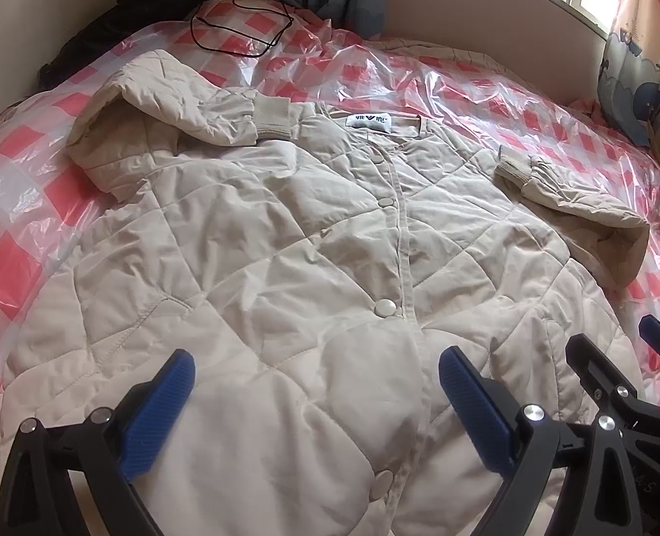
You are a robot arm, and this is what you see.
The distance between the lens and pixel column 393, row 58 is 57.2 centimeters.
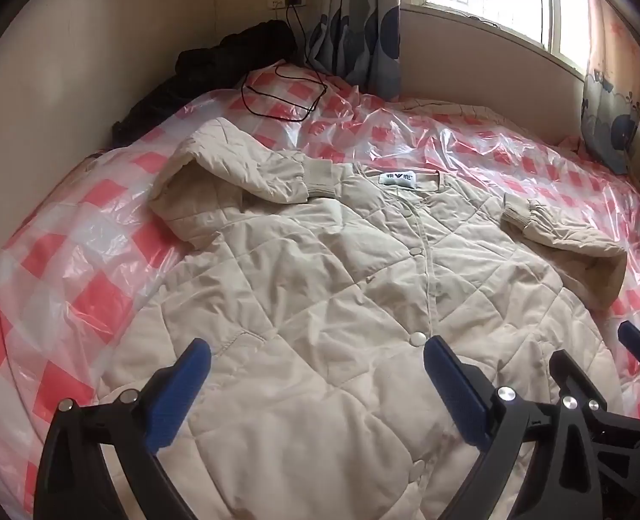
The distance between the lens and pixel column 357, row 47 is 63.4 centimeters.
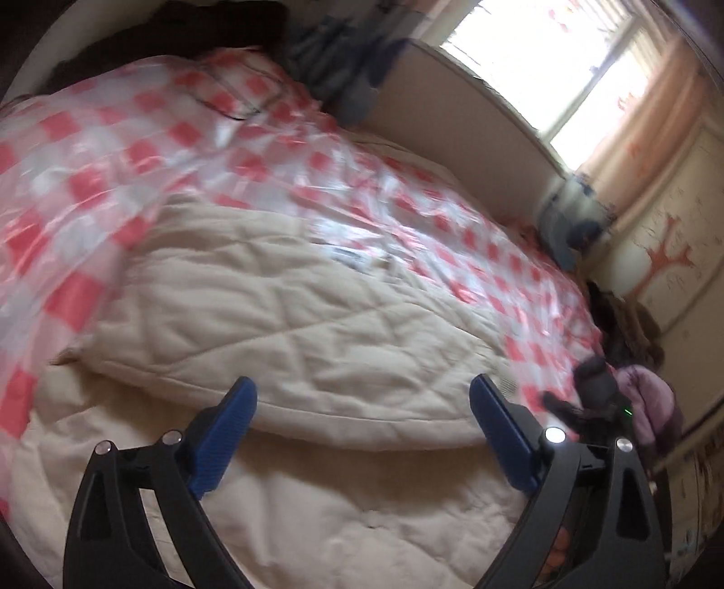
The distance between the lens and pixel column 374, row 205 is 54.5 centimeters.
